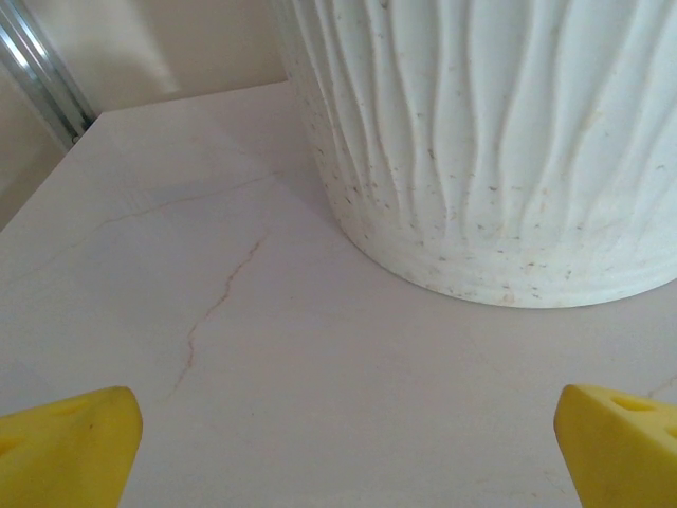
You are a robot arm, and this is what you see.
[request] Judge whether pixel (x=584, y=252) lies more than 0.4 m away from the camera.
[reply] Nope.
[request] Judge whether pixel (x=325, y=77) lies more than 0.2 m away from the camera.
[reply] Nope.
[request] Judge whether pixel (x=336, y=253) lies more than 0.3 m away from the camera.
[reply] Nope.
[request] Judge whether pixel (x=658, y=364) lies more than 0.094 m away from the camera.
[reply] Yep.
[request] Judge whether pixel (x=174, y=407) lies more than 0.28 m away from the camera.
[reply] Nope.
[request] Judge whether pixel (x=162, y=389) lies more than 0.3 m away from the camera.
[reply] Nope.
